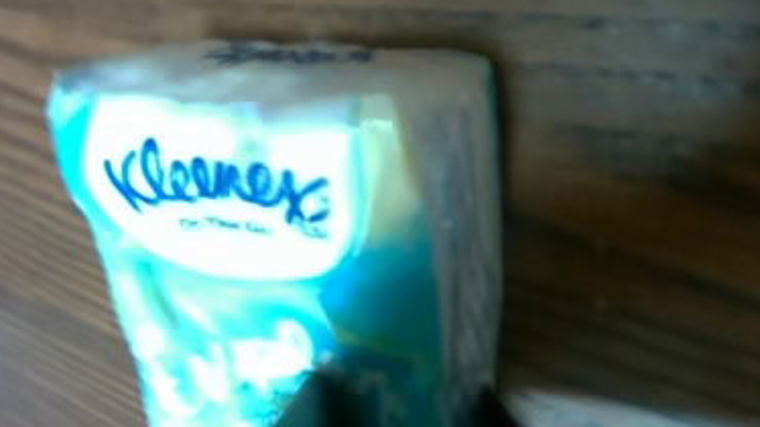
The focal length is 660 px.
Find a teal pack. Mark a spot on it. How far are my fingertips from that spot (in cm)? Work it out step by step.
Where the fingertips would meet: at (417, 414), depth ≈ 9.5 cm
Teal pack: at (277, 167), depth ≈ 7.1 cm
Ahead = object depth − fingertip depth = 7.1 − 9.5 = -2.4 cm
Right of the fingertips ≈ -1.5 cm
Down from the fingertips ≈ -3.5 cm
Distance = √(ahead² + right² + down²) = √((-2.4)² + (-1.5)² + (-3.5)²) = 4.5 cm
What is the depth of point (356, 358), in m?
0.076
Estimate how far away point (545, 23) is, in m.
0.082
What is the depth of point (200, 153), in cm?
7.3
